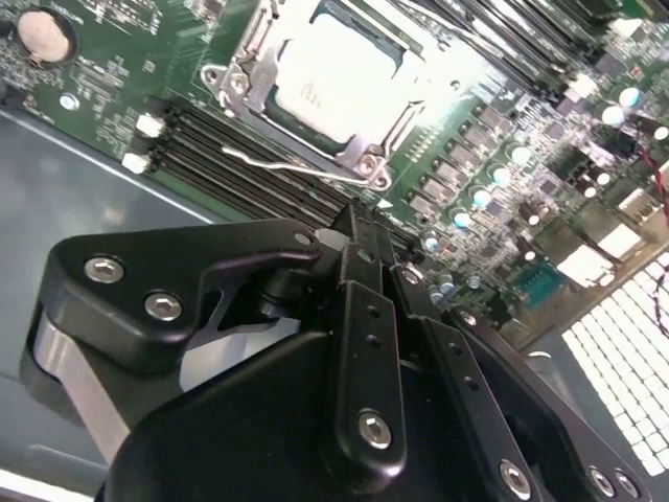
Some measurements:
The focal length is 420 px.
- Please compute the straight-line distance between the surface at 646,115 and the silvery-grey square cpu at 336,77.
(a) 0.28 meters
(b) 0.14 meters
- b
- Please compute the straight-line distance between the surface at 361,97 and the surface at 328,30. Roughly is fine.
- 0.03 meters
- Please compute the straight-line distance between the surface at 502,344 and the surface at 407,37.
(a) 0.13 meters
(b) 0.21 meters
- a
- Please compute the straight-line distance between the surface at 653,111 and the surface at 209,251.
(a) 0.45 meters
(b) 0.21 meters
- b
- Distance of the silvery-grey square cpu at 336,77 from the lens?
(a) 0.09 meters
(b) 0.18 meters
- b
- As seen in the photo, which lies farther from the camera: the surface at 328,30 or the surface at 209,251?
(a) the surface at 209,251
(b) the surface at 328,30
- b
